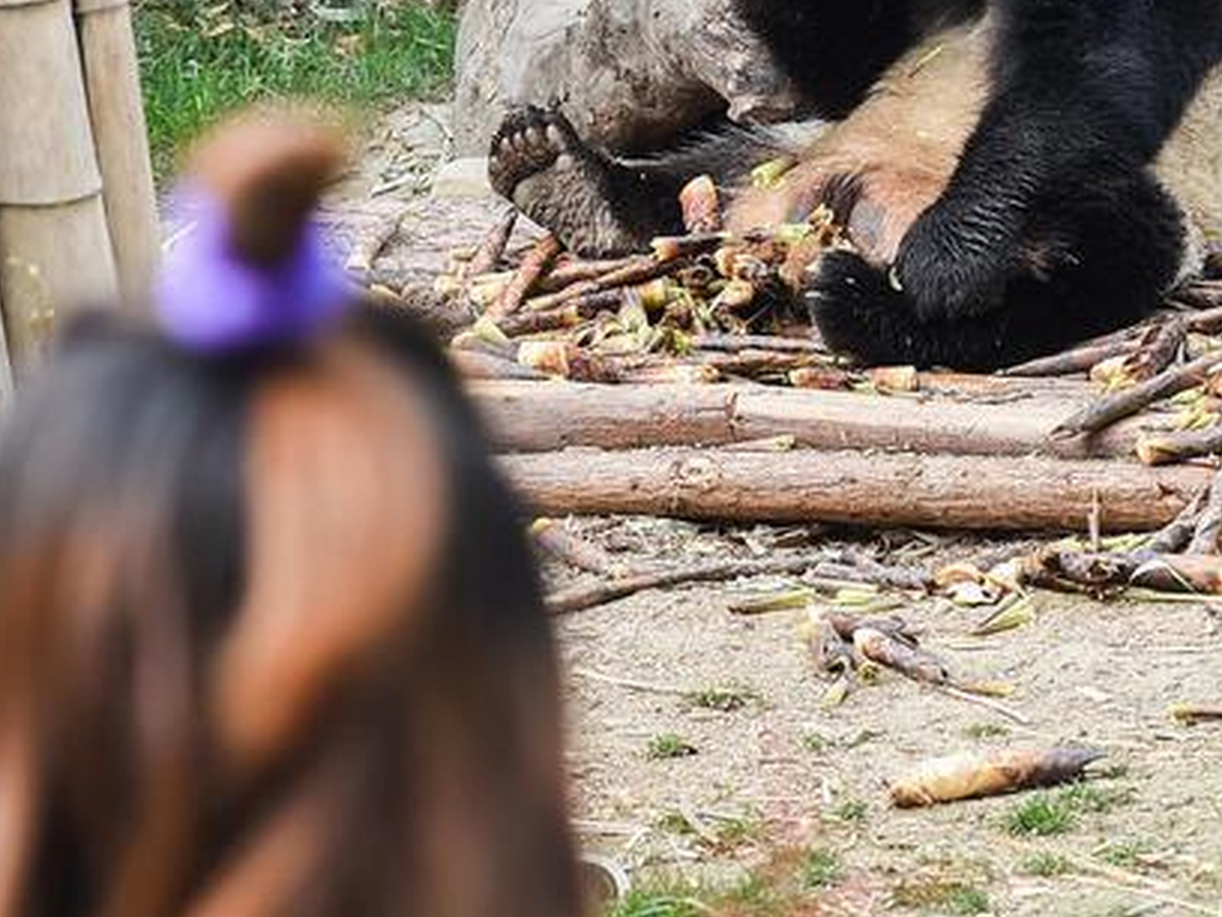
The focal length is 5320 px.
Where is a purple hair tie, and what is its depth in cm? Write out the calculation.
Position in the image: (241, 286)
Edges: (163, 259), (348, 310)
Size in pixels = √((348 − 163)² + (310 − 259)²) = 192 px
Physical size ≈ 5.5 cm
Depth = focal length × physical size / size in pixels = 5320 × 5.5 / 192 = 152.4 cm
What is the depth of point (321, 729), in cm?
149.9
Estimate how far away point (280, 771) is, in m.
1.497
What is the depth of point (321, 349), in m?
1.525
